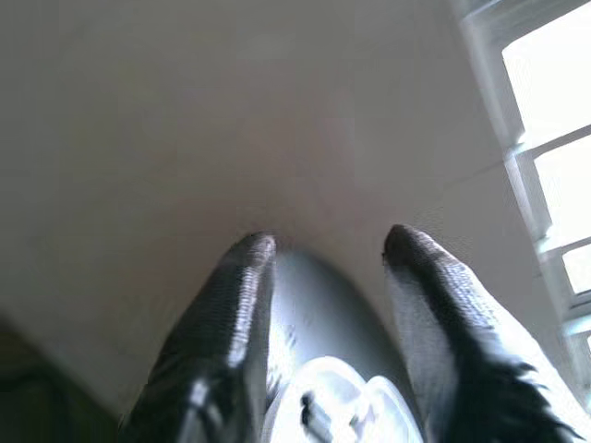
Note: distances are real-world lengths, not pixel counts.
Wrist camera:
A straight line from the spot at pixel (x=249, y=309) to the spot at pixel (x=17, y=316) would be 0.960 meters long.
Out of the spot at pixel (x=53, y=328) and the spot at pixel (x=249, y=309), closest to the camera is the spot at pixel (x=249, y=309).
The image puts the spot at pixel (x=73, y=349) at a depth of 0.821 meters.
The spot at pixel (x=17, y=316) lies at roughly 0.800 meters from the camera.
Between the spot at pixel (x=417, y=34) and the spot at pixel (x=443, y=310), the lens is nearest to the spot at pixel (x=443, y=310).
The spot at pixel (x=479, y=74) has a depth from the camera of 0.464 meters.
